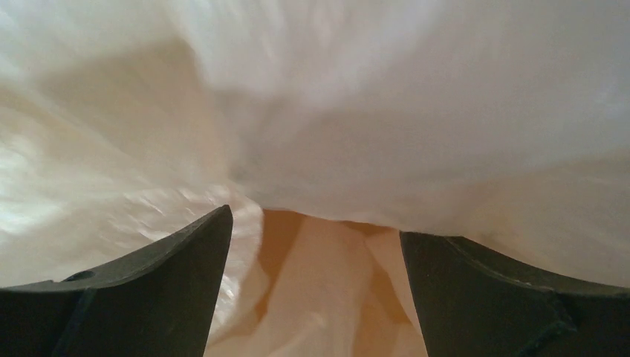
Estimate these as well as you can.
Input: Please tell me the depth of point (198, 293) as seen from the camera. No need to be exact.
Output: Relative to the camera, point (198, 293) sits at a depth of 107 mm.
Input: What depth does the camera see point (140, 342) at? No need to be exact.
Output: Looking through the camera, point (140, 342) is about 73 mm away.
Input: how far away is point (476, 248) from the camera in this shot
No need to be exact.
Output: The camera is separated from point (476, 248) by 97 mm.
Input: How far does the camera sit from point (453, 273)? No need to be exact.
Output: Measured from the camera, point (453, 273) is 92 mm away.
